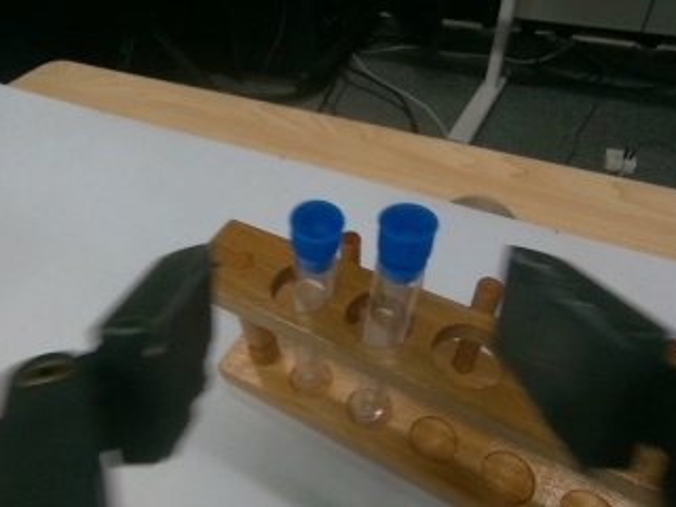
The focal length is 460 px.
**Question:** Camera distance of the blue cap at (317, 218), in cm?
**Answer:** 13.6 cm.

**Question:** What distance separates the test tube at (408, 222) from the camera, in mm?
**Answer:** 128 mm.

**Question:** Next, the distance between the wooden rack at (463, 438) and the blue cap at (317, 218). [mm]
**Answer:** 122 mm.

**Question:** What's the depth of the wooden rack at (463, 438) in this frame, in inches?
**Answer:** 7.6 in.

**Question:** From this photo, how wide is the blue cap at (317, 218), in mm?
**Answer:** 14 mm.

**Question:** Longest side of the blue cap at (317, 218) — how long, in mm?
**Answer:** 22 mm.

